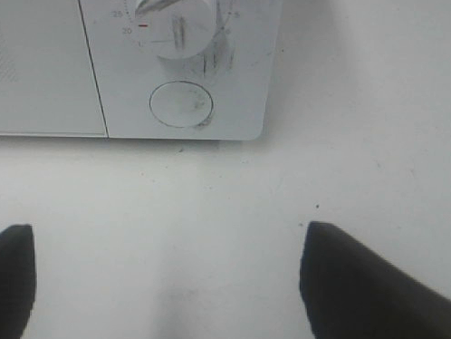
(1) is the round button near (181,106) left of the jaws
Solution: No
